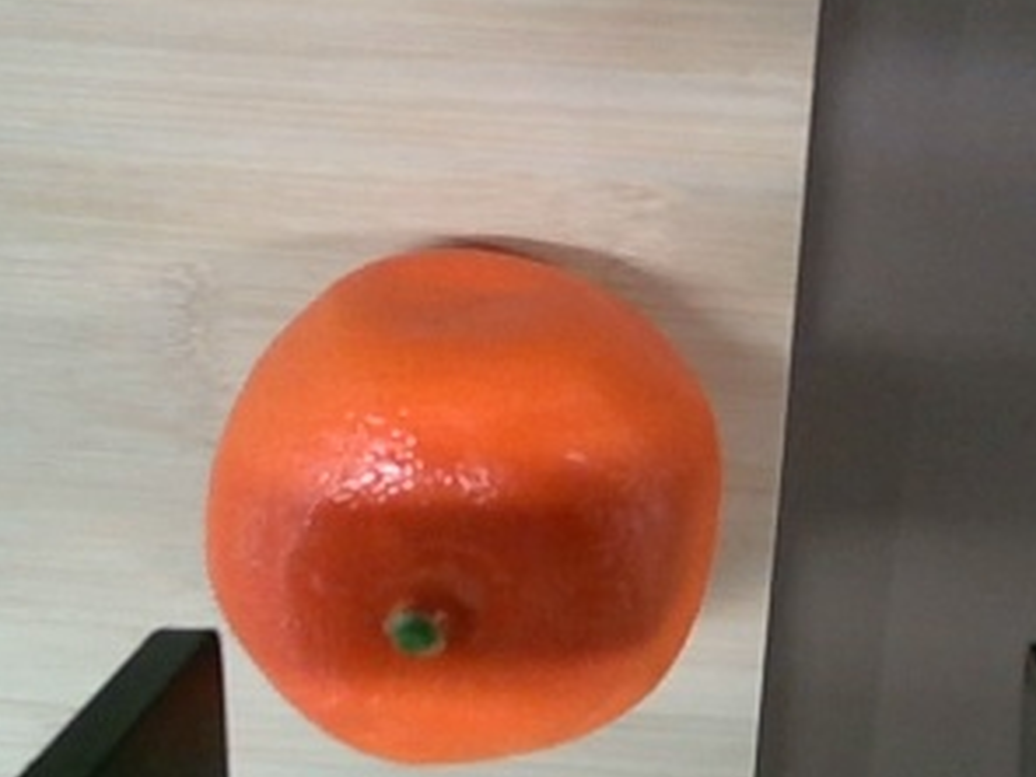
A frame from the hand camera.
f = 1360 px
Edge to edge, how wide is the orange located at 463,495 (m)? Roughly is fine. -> 0.07 m
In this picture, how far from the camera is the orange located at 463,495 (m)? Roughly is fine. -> 0.18 m
